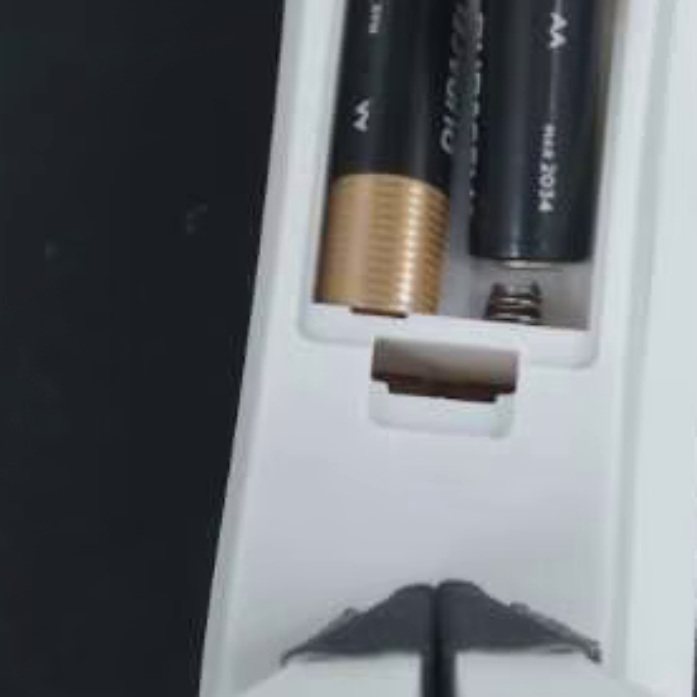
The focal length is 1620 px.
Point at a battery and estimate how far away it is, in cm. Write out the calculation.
Location: (395, 130)
Endpoints: (333, 124), (456, 136)
Apparent size = √((456 - 333)² + (136 - 124)²) = 124 px
Real size ≈ 1.5 cm
Distance from the camera = focal length × real size / apparent size = 1620 × 1.5 / 124 = 19.6 cm
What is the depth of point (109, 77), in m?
0.209
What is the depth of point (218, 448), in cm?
20.4
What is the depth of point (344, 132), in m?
0.183
